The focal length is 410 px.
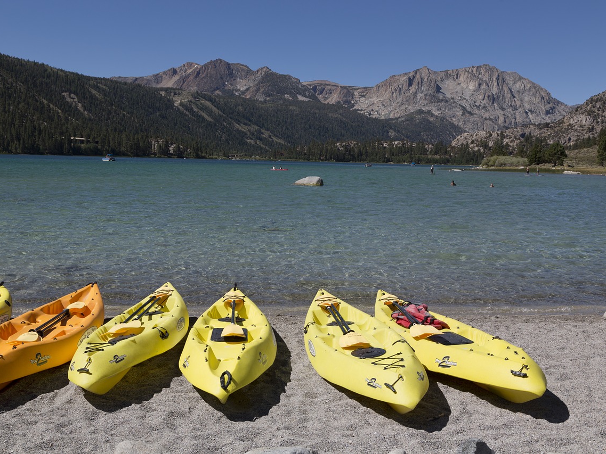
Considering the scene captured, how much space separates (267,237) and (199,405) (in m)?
13.2

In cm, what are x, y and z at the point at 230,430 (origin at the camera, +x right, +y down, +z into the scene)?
(-101, 282, 565)

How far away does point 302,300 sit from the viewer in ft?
37.3

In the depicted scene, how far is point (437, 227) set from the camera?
23.4 meters

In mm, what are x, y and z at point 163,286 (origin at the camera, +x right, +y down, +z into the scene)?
(-3382, 1437, 9869)

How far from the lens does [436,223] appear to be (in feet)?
82.1

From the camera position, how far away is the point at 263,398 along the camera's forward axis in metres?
6.49

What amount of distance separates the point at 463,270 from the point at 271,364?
9.73 metres

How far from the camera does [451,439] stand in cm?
558

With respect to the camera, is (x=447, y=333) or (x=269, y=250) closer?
(x=447, y=333)

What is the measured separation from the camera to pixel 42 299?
35.1 feet

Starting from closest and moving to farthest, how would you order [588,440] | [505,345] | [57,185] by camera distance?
[588,440]
[505,345]
[57,185]

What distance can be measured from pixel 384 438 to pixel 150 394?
3.67 m

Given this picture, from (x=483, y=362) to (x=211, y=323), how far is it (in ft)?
16.3

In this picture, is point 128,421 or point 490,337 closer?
point 128,421

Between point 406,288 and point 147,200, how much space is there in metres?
25.9

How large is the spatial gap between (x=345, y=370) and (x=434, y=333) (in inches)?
85.0

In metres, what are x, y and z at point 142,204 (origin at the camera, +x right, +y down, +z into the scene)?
(-12.01, -1.71, 30.36)

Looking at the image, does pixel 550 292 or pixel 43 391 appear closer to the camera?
pixel 43 391

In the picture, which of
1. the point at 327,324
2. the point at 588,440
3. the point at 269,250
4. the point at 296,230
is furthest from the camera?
the point at 296,230

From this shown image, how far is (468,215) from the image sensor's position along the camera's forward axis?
29217mm

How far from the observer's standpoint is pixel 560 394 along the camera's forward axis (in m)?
6.74

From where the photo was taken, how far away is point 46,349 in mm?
6762
